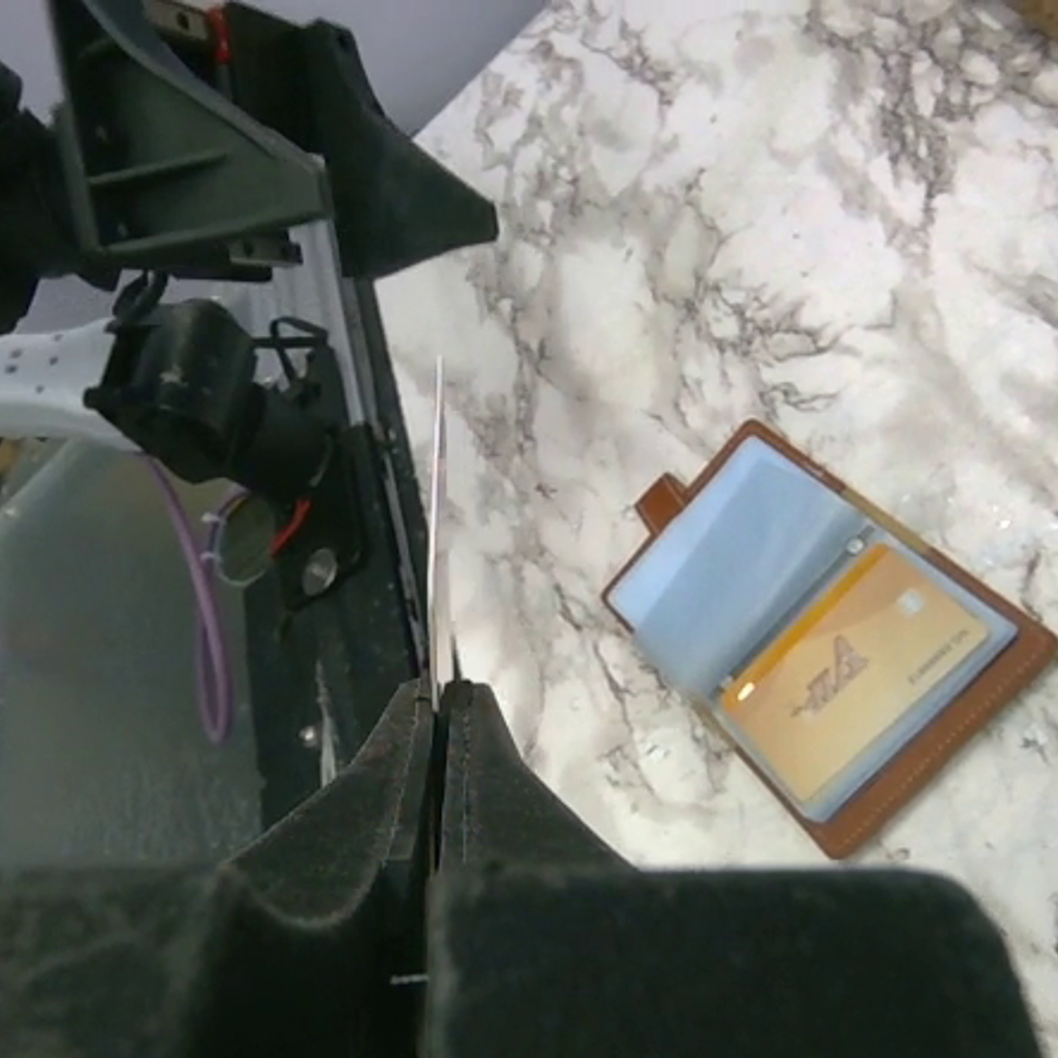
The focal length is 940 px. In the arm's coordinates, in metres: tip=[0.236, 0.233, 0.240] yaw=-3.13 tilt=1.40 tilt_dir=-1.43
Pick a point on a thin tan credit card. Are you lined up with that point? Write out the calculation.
Thin tan credit card: pixel (884, 634)
Spot straight below the gripper: (900, 888)
Gap right in the image ~ 0.015 m
Gap up in the image ~ 0.084 m
Image right, in the arm's axes = (cos(yaw), sin(yaw)) = (cos(-3.13), sin(-3.13)) = (-1.000, -0.012)
Image up, in the arm's axes = (-sin(yaw), cos(yaw)) = (0.012, -1.000)
Move = gap right * image right + gap up * image up = 0.015 * (-1.000, -0.012) + 0.084 * (0.012, -1.000) = (-0.014, -0.084) m
Target = tip + move = (0.236, 0.233) + (-0.014, -0.084) = (0.222, 0.149) m
Length of the move = sqrt((-0.014)**2 + (-0.084)**2) = 0.085 m
Lined up (within 0.02 m)? 0.085 >= 0.02, so no
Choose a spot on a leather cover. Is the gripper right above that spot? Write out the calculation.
Leather cover: pixel (1028, 655)
Spot straight below the gripper: (900, 888)
Gap right in the image ~ 0.057 m
Gap up in the image ~ 0.064 m
Image right, in the arm's axes = (cos(yaw), sin(yaw)) = (cos(-3.13), sin(-3.13)) = (-1.000, -0.012)
Image up, in the arm's axes = (-sin(yaw), cos(yaw)) = (0.012, -1.000)
Move = gap right * image right + gap up * image up = 0.057 * (-1.000, -0.012) + 0.064 * (0.012, -1.000) = (-0.056, -0.065) m
Target = tip + move = (0.236, 0.233) + (-0.056, -0.065) = (0.180, 0.168) m
Length of the move = sqrt((-0.056)**2 + (-0.065)**2) = 0.086 m
Lined up (within 0.02 m)? 0.086 >= 0.02, so no
